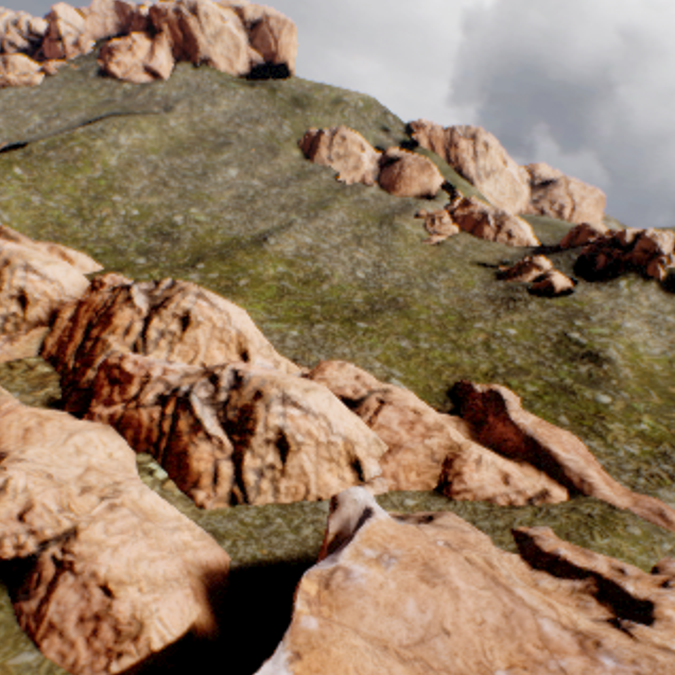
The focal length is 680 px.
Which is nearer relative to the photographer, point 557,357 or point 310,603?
point 310,603

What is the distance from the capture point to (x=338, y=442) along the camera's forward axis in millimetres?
40547

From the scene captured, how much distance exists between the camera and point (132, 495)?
109 feet

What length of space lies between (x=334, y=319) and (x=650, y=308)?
33.3 m

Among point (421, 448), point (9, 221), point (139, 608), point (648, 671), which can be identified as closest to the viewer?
point (648, 671)

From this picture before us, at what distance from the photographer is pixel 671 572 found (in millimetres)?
32603

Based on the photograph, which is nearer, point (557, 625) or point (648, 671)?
point (648, 671)

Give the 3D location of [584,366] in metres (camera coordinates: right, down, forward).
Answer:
(21.71, 2.82, 59.37)

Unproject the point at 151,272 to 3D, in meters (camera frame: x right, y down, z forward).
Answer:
(-19.42, -6.24, 73.55)

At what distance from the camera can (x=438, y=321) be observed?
6863 centimetres

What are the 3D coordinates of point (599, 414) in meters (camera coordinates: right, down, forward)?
(20.21, 6.18, 51.56)

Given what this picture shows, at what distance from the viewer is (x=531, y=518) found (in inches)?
1490

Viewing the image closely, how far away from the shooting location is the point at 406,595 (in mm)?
22774

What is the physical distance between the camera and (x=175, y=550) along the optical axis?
3105 centimetres

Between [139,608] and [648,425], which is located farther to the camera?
[648,425]

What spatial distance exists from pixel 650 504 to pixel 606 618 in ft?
54.3

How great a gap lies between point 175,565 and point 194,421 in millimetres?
11047

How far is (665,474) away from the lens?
143ft

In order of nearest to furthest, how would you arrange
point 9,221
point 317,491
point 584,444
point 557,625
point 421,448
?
1. point 557,625
2. point 317,491
3. point 421,448
4. point 584,444
5. point 9,221

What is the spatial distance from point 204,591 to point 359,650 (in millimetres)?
12659

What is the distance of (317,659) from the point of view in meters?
18.2

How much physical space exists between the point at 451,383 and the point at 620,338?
757 inches

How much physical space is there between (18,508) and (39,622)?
5.72 metres
